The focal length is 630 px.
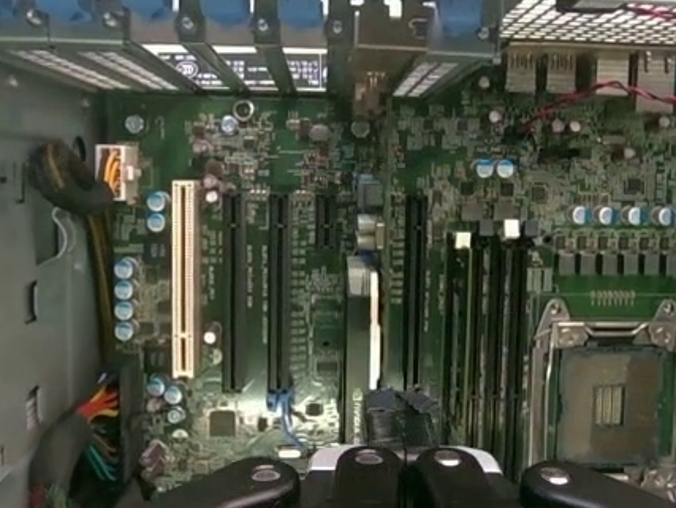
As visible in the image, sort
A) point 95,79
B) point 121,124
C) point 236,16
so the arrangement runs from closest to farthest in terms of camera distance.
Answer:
1. point 236,16
2. point 95,79
3. point 121,124

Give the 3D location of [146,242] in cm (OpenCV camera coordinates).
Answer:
(-8.5, -0.5, 28.1)

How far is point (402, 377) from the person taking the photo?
29.1cm

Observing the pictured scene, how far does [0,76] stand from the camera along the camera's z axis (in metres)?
0.20

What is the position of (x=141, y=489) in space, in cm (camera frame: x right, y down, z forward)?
(-8.7, 10.4, 28.6)

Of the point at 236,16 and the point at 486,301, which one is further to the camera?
the point at 486,301

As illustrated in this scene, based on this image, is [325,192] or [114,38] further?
[325,192]

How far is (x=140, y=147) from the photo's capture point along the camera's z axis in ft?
0.91

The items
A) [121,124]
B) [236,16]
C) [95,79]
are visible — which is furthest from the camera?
[121,124]

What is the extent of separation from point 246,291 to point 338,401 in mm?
66

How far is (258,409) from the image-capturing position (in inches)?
11.51

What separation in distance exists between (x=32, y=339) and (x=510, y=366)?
0.658 ft

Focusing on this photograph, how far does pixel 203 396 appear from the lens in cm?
29.0

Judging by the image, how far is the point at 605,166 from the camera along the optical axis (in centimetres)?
28.1

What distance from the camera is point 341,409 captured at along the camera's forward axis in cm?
29.4

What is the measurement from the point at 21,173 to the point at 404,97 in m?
0.16

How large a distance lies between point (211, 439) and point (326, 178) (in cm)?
13.1

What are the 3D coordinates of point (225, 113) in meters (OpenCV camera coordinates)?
(-0.050, -0.063, 0.277)

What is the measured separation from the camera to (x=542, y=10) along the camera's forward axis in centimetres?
19.7

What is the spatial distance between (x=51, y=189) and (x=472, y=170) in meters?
0.17

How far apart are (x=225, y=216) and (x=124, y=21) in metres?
0.12

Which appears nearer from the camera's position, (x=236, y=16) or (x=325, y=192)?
(x=236, y=16)

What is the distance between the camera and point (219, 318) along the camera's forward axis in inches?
11.28
